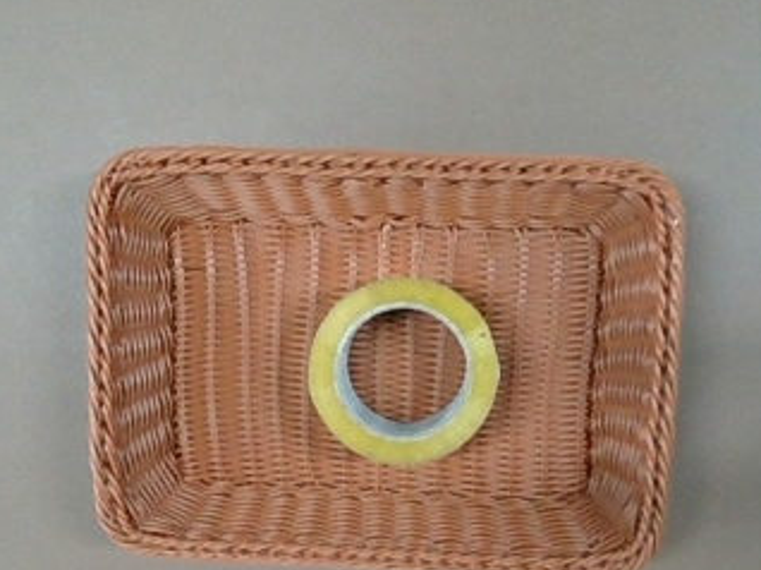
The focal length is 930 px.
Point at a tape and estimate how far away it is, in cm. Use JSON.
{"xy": [391, 441], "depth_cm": 56.2}
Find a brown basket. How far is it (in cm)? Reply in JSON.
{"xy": [226, 250], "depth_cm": 60.1}
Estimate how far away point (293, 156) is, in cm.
53.5
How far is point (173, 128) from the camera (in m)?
0.594
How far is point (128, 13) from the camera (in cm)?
58.5
